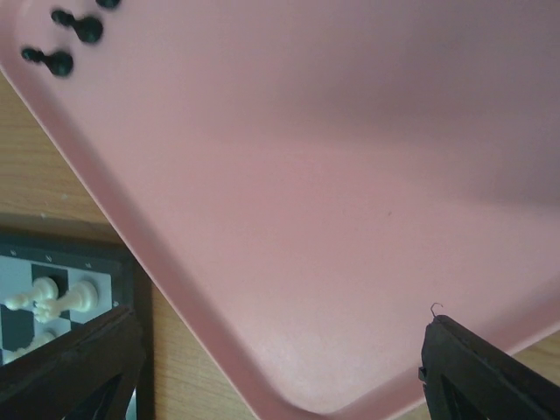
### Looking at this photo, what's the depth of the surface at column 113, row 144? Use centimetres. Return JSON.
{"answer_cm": 19.6}

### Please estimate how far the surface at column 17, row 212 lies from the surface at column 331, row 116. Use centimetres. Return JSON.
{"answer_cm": 22.4}

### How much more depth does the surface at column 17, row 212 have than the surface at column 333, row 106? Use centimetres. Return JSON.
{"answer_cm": 8.1}

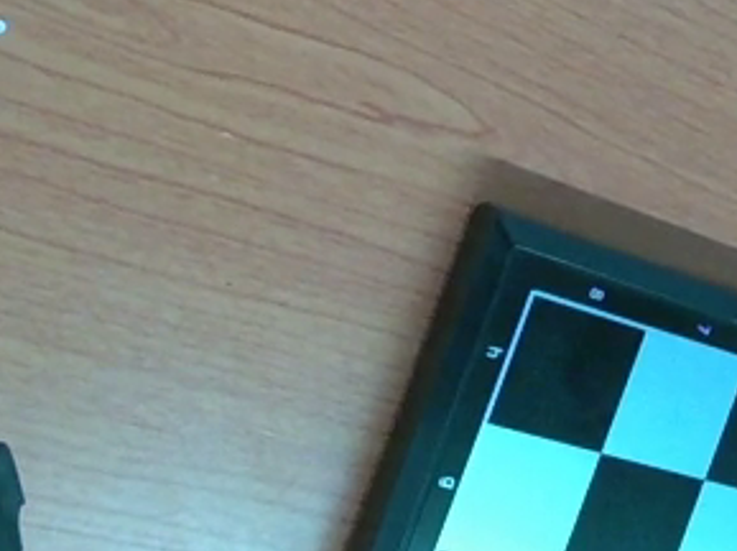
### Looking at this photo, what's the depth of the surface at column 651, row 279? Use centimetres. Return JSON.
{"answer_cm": 23.7}

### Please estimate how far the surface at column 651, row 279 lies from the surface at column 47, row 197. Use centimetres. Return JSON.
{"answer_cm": 13.8}

